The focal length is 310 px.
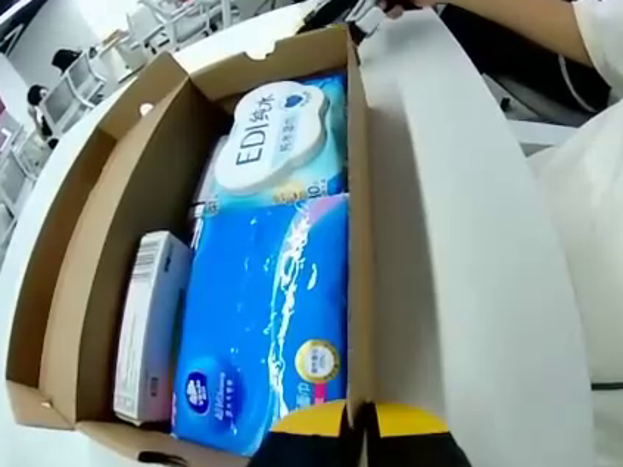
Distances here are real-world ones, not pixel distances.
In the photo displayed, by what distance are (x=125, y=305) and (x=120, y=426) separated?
0.07 metres

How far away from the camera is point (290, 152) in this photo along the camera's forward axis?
0.18 m

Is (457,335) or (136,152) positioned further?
(136,152)

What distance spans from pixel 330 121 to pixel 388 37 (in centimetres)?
27.2

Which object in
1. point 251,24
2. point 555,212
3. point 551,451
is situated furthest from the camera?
point 251,24

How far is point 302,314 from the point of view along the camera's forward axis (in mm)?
135

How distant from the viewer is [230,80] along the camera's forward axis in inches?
10.10

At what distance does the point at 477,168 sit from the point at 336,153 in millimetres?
116

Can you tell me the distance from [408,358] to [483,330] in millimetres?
49

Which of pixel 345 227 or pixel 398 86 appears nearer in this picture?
pixel 345 227

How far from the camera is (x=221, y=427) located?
0.12 meters

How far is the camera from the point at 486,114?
9.47 inches

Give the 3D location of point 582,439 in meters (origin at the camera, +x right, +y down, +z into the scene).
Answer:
(0.157, 0.119, 0.098)

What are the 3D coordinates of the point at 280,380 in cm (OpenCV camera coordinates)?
(-1.5, 6.2, 12.3)

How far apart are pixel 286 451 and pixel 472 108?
299mm

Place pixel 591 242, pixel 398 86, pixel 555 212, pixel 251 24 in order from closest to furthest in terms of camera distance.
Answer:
pixel 591 242
pixel 555 212
pixel 398 86
pixel 251 24

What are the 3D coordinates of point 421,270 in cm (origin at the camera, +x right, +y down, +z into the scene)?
(7.1, 2.3, 19.0)

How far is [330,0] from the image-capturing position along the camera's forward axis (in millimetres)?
322

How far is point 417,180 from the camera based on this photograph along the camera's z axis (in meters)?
0.23

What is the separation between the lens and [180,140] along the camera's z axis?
24.1cm

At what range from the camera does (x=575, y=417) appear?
0.11 meters

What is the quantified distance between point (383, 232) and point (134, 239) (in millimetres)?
173

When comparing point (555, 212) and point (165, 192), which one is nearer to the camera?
point (555, 212)
